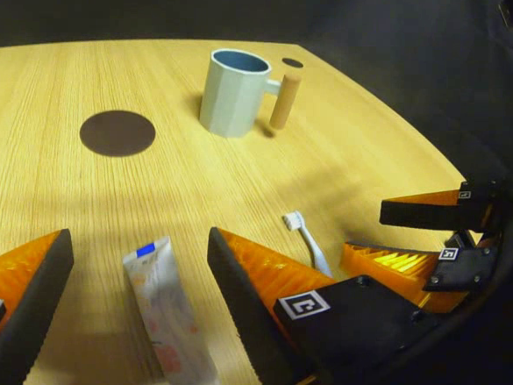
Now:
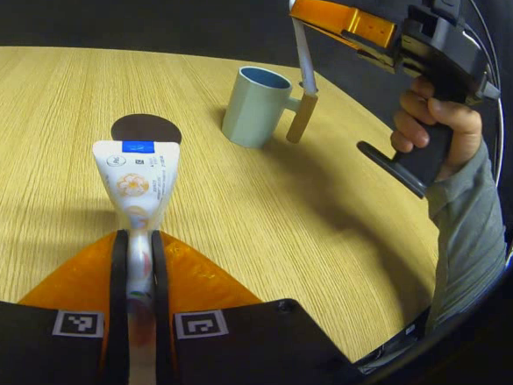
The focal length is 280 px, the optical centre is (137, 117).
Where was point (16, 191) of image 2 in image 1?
out of view
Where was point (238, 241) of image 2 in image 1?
hidden
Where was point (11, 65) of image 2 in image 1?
out of view
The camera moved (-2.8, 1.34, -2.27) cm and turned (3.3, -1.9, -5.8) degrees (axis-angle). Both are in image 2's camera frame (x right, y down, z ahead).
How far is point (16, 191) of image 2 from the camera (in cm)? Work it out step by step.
In image 1: out of view, so can't triangulate
Depth ~ 23.7 cm
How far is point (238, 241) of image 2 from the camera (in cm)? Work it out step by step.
In image 1: hidden, so can't triangulate
Depth ~ 21.1 cm
